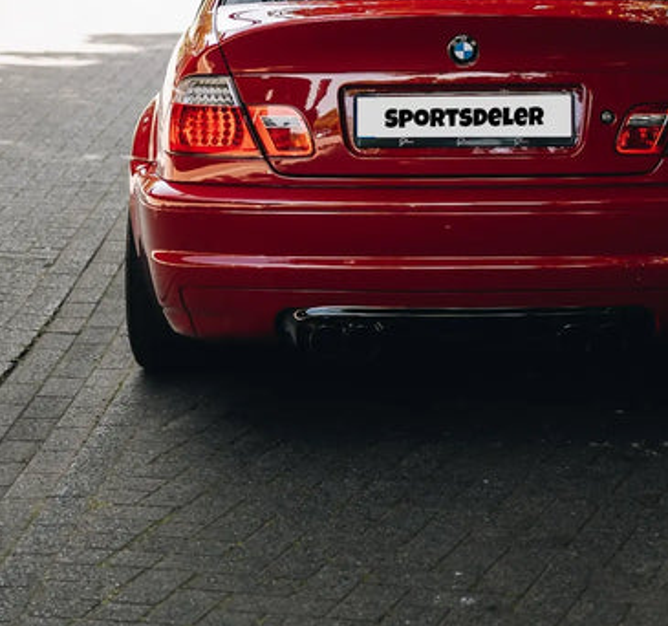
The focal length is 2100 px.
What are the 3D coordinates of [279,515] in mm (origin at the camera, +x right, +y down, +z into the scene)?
(-134, 498, 5230)

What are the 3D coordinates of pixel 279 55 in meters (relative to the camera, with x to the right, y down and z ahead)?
(-0.15, -0.69, 5.62)

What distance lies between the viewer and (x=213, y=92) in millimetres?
5697

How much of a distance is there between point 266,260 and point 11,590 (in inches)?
49.8

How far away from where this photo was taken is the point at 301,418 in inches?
241

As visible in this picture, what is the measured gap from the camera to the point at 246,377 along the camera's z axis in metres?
6.55

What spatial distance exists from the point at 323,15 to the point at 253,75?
10.3 inches

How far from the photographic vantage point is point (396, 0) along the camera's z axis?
5773 mm

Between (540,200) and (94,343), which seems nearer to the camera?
(540,200)

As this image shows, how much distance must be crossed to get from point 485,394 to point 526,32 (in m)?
1.27

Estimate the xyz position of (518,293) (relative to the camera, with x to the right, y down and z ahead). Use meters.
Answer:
(0.49, -0.05, 5.51)

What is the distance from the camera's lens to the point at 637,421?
19.7ft

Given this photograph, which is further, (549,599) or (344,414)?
(344,414)

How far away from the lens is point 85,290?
769cm

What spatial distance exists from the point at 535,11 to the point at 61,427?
1.77 meters

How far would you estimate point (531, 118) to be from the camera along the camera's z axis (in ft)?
18.2

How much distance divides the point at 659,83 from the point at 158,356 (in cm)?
183

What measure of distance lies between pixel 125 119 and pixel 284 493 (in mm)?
6660

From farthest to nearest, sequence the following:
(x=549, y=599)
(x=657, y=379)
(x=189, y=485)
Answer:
1. (x=657, y=379)
2. (x=189, y=485)
3. (x=549, y=599)

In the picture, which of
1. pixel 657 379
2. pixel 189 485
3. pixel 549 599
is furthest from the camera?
pixel 657 379

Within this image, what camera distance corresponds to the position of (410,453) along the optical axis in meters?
5.76

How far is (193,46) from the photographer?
5.84 meters
